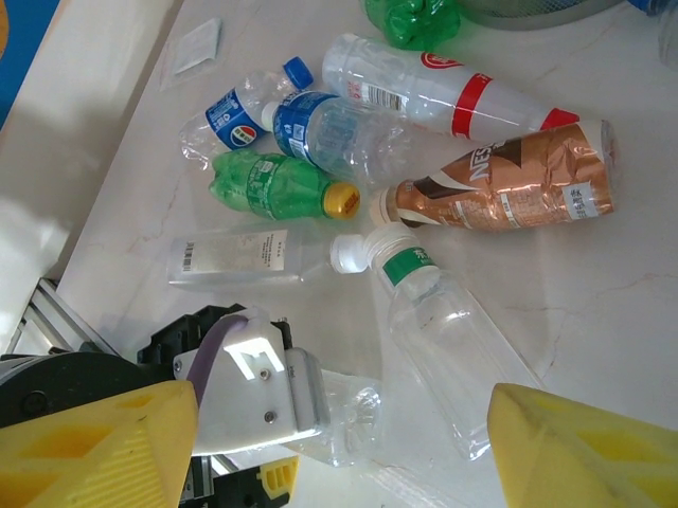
**In a camera frame with z pointing forward, is the z-offset from the Pepsi logo to the brown bottle at pixel <509, 185> negative or positive?**
negative

**Does the brown bottle at pixel <509, 185> appear somewhere other than right of the photo's centre?**
no

**With pixel x growing to the right, is the x of the brown bottle at pixel <509, 185> minus the x of the Pepsi logo negative or positive?**
positive

**Which wording, farther from or closer to, turns 'the Pepsi logo is ___ the lens than the brown bottle at pixel <509, 185>' into an incorrect statement?**
closer to

